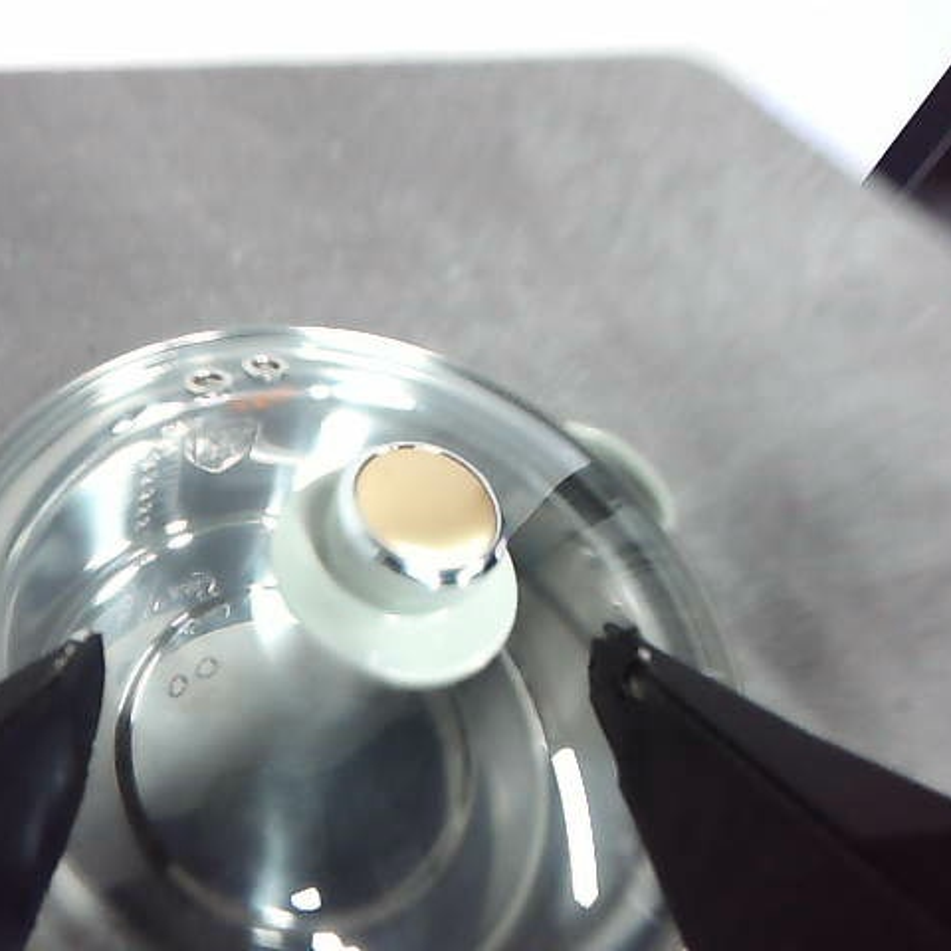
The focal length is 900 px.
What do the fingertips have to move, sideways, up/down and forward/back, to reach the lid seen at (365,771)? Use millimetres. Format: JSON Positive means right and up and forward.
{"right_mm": 6, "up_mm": -165, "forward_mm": 181}
